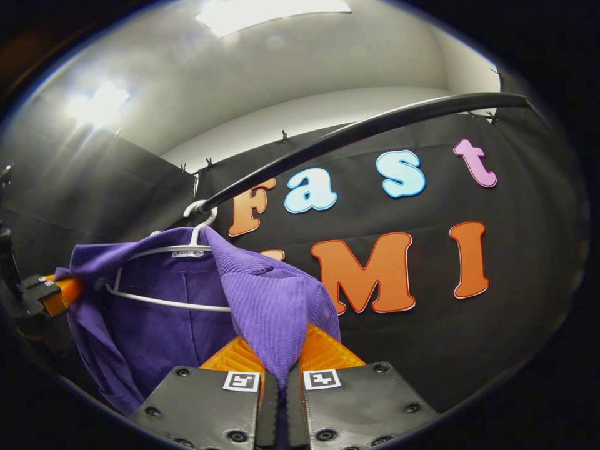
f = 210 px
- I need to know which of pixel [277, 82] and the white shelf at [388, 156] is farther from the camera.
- I can't answer that: there isn't a white shelf in the photo.
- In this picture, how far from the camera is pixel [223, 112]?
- 5.6 feet
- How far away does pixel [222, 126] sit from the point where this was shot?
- 6.2 feet
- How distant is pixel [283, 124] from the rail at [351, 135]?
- 5.4 feet
